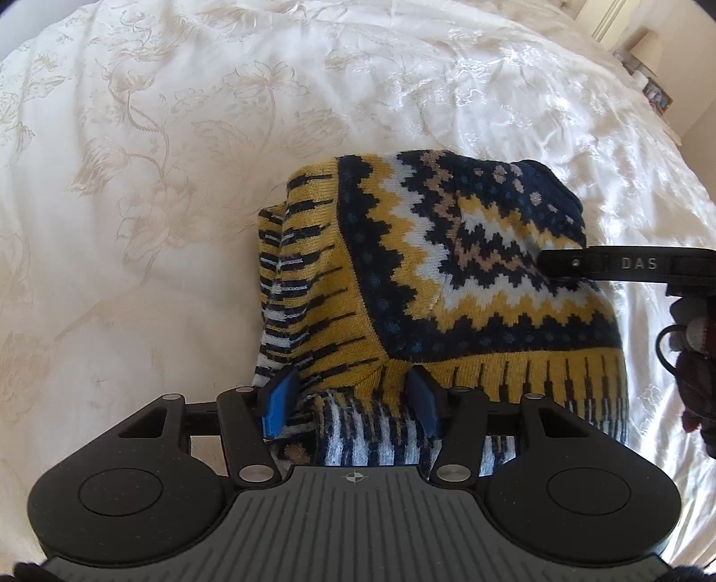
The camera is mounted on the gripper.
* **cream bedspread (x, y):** (179, 134)
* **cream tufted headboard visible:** false
